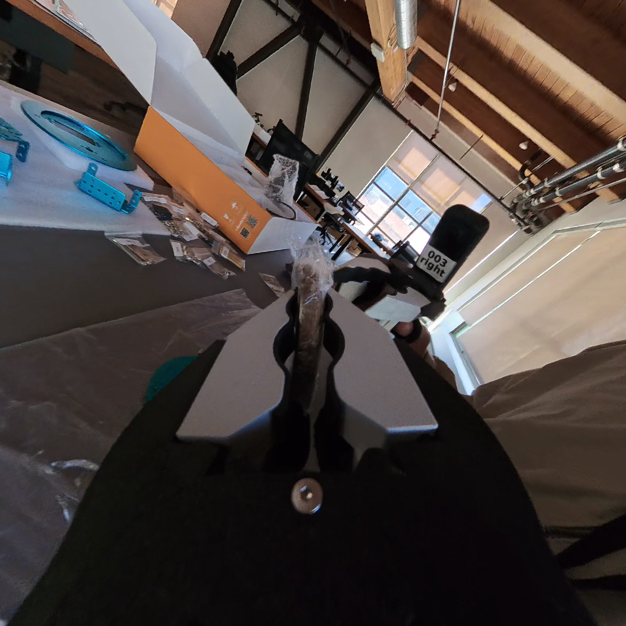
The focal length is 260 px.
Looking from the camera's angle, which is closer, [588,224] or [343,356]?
[343,356]

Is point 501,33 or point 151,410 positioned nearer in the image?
point 151,410

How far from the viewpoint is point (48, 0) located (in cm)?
79.1

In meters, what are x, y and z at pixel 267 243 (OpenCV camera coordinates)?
(-0.092, -0.142, 0.532)

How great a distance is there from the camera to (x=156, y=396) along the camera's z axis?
73 millimetres

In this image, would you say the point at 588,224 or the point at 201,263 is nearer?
the point at 201,263

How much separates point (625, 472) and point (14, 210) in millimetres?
536

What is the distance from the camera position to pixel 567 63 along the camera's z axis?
8.311 ft

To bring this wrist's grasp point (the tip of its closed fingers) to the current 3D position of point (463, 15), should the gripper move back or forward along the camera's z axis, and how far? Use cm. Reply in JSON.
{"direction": "forward", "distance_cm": 323.5}

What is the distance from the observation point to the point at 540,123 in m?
3.528

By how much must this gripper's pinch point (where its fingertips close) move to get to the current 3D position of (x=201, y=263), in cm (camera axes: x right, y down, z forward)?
(-15.6, -5.5, 21.7)

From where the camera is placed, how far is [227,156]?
26.77 inches

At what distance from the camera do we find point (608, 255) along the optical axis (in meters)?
2.859

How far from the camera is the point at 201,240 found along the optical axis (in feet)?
1.363

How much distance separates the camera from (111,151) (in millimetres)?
387

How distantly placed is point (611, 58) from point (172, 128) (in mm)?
4069

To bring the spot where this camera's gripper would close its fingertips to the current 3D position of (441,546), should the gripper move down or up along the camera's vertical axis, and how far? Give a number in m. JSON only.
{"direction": "down", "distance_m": 0.053}

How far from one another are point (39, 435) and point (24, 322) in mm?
83

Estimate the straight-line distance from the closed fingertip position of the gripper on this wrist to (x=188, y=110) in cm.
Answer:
69.2

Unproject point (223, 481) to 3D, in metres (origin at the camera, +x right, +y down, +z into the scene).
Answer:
(-0.018, 0.033, 0.052)

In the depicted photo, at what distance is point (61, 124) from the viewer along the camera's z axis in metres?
0.346

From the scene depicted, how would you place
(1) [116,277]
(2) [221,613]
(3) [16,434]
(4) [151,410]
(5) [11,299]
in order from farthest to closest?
(1) [116,277]
(5) [11,299]
(3) [16,434]
(4) [151,410]
(2) [221,613]

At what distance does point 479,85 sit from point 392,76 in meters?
1.601

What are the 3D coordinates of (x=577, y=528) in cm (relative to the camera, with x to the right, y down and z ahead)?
(19.1, 15.5, 18.9)

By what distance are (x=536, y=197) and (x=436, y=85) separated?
255.5 cm

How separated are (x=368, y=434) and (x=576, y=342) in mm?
3206

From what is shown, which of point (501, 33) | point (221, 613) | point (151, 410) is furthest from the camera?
point (501, 33)
